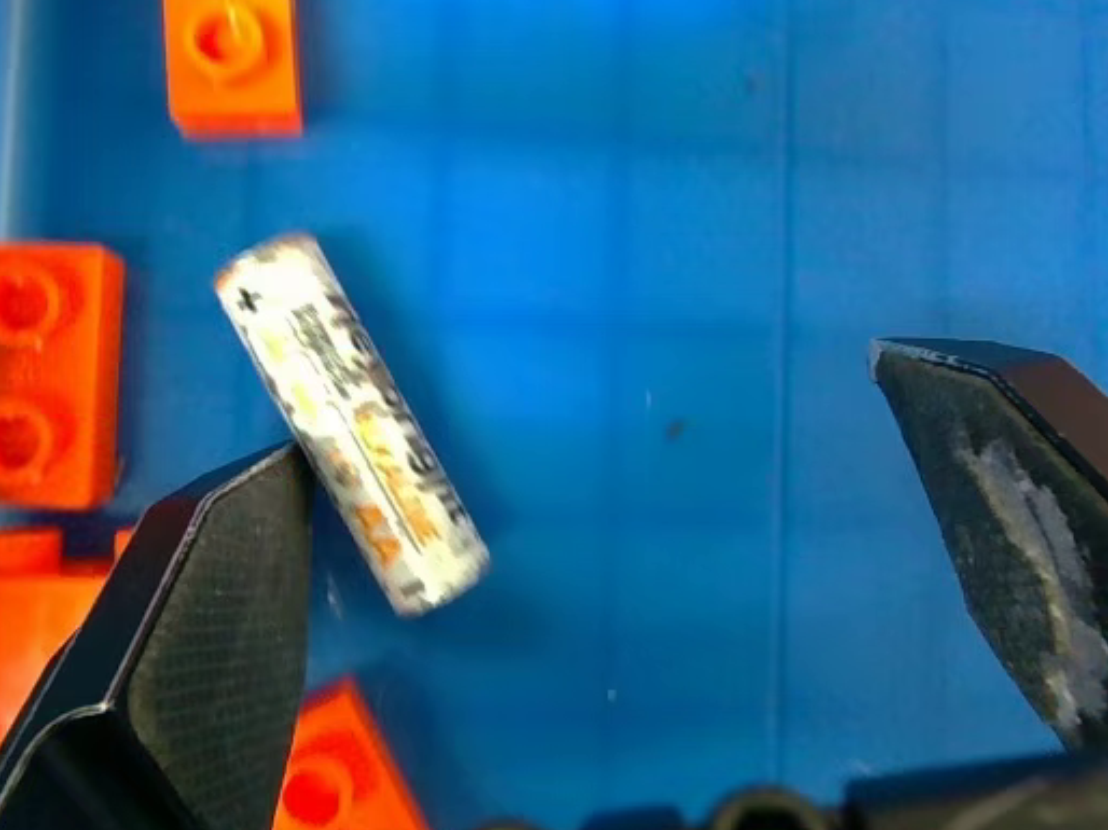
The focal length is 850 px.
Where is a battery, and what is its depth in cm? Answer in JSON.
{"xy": [320, 367], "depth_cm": 10.4}
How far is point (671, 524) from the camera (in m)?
0.12
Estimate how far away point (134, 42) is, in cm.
11.3
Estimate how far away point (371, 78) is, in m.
0.12
